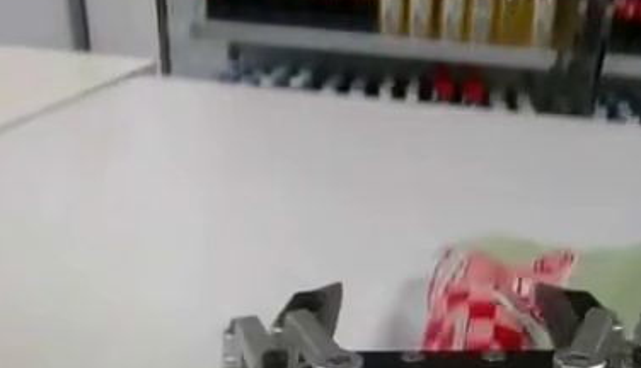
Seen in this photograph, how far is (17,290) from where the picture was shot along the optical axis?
0.29 meters

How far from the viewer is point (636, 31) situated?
1212mm

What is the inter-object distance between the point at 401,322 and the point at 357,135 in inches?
9.85

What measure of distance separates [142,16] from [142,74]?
159.7cm

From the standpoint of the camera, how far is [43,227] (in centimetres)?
34.5

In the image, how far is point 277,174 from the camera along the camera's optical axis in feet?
1.36

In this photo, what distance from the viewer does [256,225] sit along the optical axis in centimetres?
34.7

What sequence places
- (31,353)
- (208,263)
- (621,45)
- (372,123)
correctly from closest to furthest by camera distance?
(31,353) → (208,263) → (372,123) → (621,45)

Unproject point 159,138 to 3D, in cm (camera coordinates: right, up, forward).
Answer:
(-12.6, 3.7, 47.0)

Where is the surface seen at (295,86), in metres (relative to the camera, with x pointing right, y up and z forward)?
(-0.056, 0.242, 1.393)

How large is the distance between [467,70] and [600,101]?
1.247ft

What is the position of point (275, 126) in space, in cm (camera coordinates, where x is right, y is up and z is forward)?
(-3.8, 5.1, 50.3)

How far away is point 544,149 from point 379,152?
0.484 ft

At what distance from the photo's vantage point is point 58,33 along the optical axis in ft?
7.20

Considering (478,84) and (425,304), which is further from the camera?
(478,84)

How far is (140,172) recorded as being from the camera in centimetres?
41.3

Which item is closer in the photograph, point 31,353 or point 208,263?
point 31,353

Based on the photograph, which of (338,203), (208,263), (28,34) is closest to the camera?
(208,263)

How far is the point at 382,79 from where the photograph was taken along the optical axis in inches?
60.34

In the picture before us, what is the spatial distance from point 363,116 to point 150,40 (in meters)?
1.82

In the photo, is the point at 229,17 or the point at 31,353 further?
the point at 229,17

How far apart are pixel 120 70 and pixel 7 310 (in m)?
0.43

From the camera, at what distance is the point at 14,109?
525 mm
